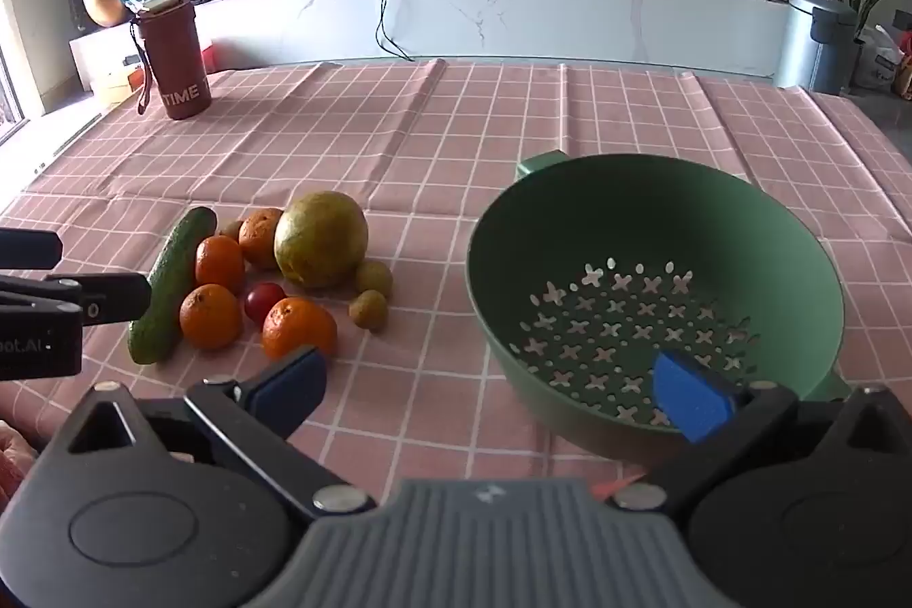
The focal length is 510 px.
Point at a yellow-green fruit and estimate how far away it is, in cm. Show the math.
Pixel: (320, 246)
Endpoints: (311, 194), (330, 286)
Span in the image = √((330 − 311)² + (286 − 194)²) = 94 px
Actual span ≈ 6.1 cm
Depth = focal length × actual span ÷ span in the image = 510 × 6.1 ÷ 94 = 33.1 cm
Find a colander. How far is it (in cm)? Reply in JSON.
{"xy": [599, 264], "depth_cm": 33.8}
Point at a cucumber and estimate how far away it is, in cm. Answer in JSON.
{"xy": [157, 331], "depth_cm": 28.0}
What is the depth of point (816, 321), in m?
0.226
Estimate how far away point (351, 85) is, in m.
0.621
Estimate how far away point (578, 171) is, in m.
0.310
